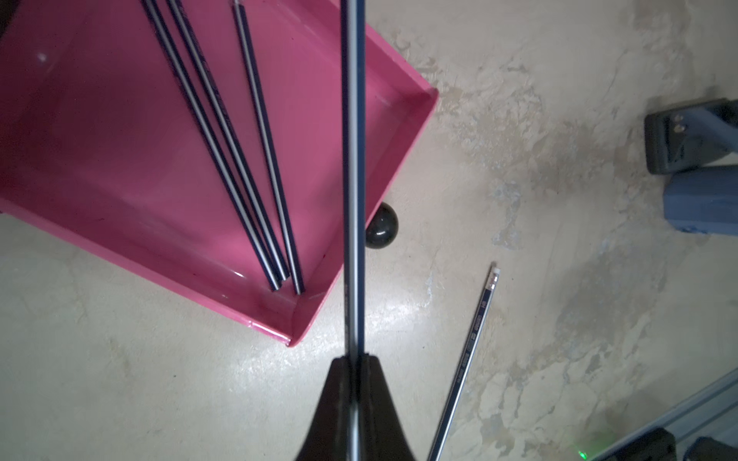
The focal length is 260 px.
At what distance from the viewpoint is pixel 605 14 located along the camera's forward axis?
0.23 m

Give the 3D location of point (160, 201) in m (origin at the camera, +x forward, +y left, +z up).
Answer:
(0.157, 0.122, 0.014)

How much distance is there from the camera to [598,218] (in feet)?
0.81

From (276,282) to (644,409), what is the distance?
0.42 m

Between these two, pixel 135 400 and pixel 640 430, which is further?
pixel 640 430

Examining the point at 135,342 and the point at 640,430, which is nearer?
the point at 135,342

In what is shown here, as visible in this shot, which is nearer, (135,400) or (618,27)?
(135,400)

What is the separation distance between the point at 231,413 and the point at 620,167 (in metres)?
0.39

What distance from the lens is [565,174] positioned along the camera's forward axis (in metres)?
0.23

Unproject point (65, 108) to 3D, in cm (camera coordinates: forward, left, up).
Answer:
(13.8, 15.9, 5.9)

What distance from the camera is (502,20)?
0.20m

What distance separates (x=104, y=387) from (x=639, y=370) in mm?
485

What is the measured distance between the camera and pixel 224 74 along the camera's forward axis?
0.16 metres

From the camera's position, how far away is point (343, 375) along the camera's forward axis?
0.08m

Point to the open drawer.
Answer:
(404, 132)

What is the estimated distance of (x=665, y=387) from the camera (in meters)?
0.29

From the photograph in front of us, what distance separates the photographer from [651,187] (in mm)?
260

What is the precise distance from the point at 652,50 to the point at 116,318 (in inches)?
19.12
